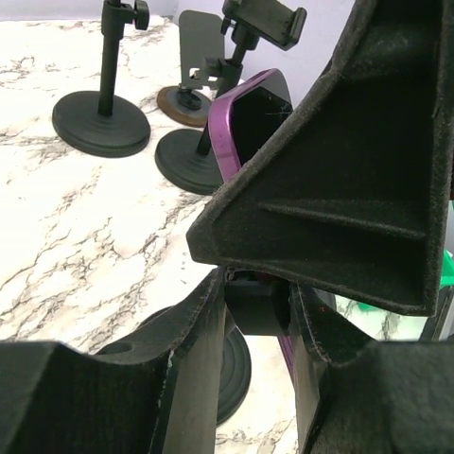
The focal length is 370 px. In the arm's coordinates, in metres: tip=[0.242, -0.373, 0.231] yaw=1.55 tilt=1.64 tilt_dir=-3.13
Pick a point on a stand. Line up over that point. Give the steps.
Stand: pixel (252, 307)
Spot straight below the gripper: (157, 429)
Gap right in the image ≈ -0.002 m
Gap up in the image ≈ -0.013 m, after correcting for the viewing angle (in raw pixels, the point is above the landing spot)
Image right, in the arm's axes = (cos(yaw), sin(yaw)) = (cos(1.55), sin(1.55)) = (0.021, 1.000)
Image up, in the arm's axes = (-sin(yaw), cos(yaw)) = (-1.000, 0.021)
Move = gap right × image right + gap up × image up = -0.002 × (0.021, 1.000) + (-0.013) × (-1.000, 0.021) = (0.013, -0.002) m
Target = tip + move = (0.242, -0.373) + (0.013, -0.002) = (0.255, -0.375) m
Length of the move = √(0.013² + (-0.002)²) = 0.013 m
Lined up to begin with (within 0.02 m)? 0.013 < 0.02, so yes
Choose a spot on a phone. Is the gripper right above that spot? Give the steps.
Phone: pixel (246, 107)
Spot straight below the gripper: (157, 429)
Gap right in the image ≈ -0.027 m, after correcting for the viewing angle (in raw pixels, the point is right of the landing spot)
Gap up in the image ≈ 0.026 m
Image right, in the arm's axes = (cos(yaw), sin(yaw)) = (cos(1.55), sin(1.55)) = (0.021, 1.000)
Image up, in the arm's axes = (-sin(yaw), cos(yaw)) = (-1.000, 0.021)
Move = gap right × image right + gap up × image up = -0.027 × (0.021, 1.000) + 0.026 × (-1.000, 0.021) = (-0.027, -0.026) m
Target = tip + move = (0.242, -0.373) + (-0.027, -0.026) = (0.215, -0.399) m
Length of the move = √((-0.027)² + (-0.026)²) = 0.037 m
Lined up (within 0.02 m)? 0.037 ≥ 0.02, so no
